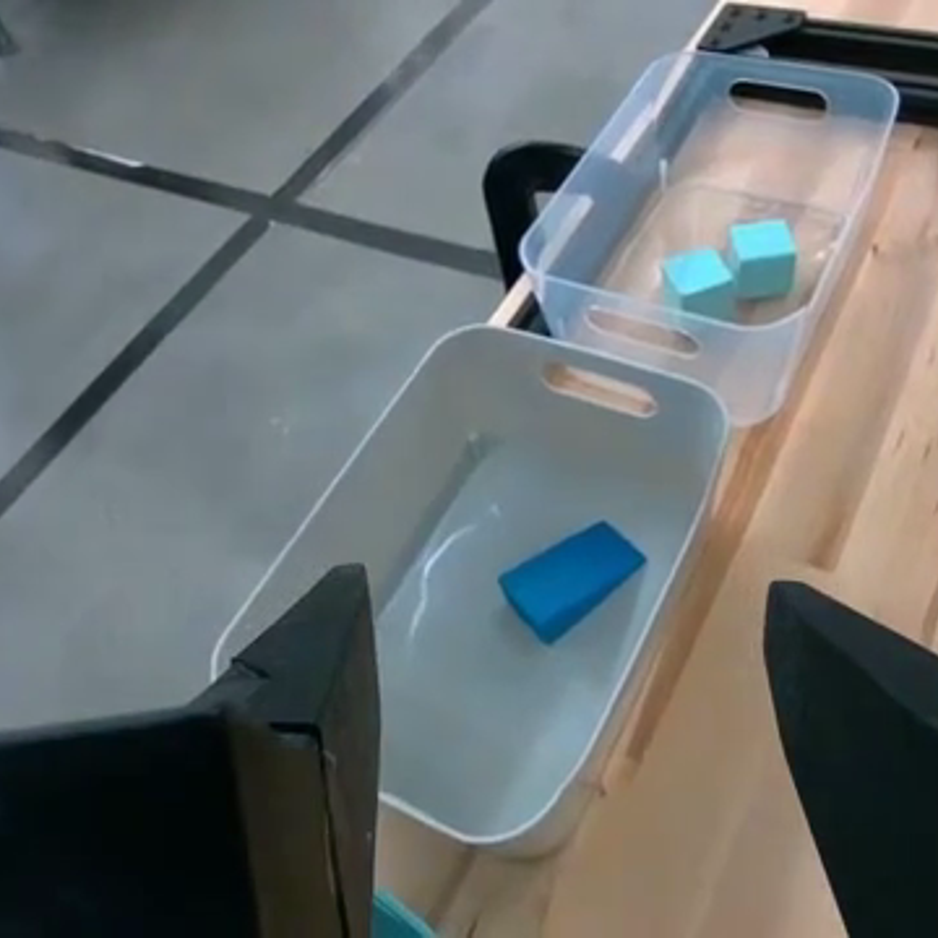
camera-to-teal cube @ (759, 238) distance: 45.4 cm
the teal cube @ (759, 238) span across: 3.5 cm
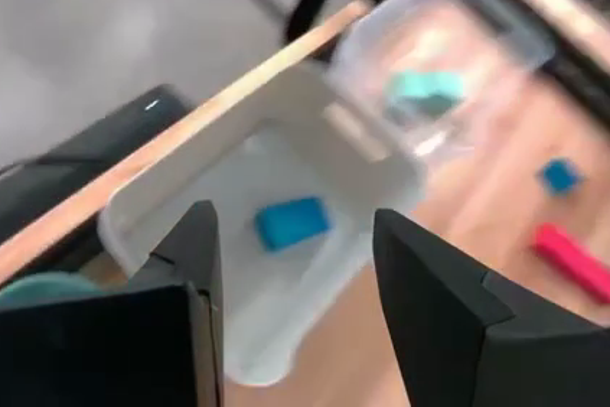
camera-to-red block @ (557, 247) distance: 43.0 cm
